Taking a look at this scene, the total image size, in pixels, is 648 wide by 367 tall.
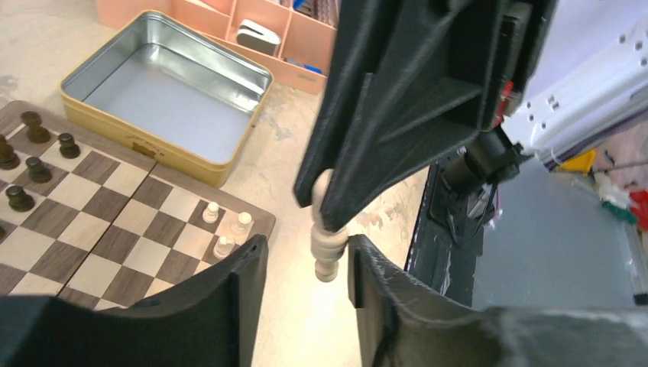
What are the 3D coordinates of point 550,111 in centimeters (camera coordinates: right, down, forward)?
(28.1, -9.5, 41.2)

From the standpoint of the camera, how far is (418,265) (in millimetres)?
469

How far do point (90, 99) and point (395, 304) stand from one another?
1.448 feet

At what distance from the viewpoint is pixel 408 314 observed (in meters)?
0.064

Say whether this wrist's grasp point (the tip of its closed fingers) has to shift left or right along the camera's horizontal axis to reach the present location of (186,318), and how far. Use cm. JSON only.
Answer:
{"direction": "left", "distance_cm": 2.0}

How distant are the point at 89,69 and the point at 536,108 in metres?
0.539

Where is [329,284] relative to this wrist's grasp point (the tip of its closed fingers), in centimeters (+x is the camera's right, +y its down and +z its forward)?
(0.9, 9.5, 25.3)

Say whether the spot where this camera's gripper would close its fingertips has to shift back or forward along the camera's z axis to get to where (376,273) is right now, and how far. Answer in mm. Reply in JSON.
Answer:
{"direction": "back", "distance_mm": 50}

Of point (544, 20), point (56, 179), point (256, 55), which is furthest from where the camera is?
point (256, 55)

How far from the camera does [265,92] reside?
0.448 metres

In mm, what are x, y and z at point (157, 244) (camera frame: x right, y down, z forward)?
(-166, 55, 315)

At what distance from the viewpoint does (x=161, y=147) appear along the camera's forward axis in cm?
34.4

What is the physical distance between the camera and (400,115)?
12.1 centimetres

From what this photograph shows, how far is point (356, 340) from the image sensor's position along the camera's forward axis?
0.381 metres

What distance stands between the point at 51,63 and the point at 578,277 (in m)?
0.892

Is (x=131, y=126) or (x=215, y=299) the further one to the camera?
(x=131, y=126)

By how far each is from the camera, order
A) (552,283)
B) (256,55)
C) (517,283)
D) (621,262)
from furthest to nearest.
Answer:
(621,262)
(552,283)
(517,283)
(256,55)

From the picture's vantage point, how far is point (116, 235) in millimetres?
303

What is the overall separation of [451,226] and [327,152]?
0.454 metres

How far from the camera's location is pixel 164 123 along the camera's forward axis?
407 millimetres

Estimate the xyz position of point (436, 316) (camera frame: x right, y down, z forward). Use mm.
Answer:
(21, 25, 63)

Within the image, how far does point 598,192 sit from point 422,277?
0.659 meters

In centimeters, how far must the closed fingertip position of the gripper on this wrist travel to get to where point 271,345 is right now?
24.2

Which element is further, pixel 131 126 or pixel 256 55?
pixel 256 55

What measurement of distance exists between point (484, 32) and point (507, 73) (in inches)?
0.86

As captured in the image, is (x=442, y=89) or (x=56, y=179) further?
(x=56, y=179)

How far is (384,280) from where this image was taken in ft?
0.306
